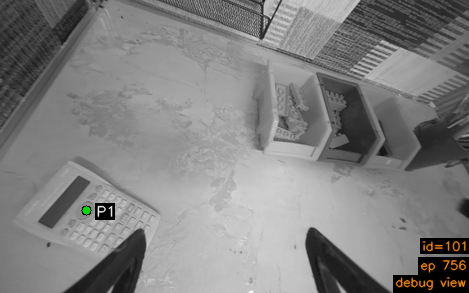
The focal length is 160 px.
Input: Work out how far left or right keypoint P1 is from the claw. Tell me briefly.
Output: Just about 18.2 cm left.
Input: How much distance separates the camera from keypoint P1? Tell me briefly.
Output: 21.9 cm, roughly.
